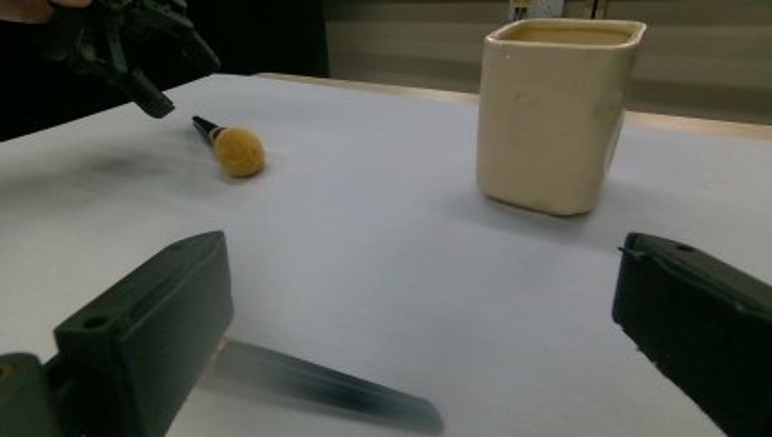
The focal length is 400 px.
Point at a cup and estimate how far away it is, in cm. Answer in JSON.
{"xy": [556, 59], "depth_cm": 21.0}
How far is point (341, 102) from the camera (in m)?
0.496
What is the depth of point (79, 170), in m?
0.386
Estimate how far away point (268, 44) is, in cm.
132.8
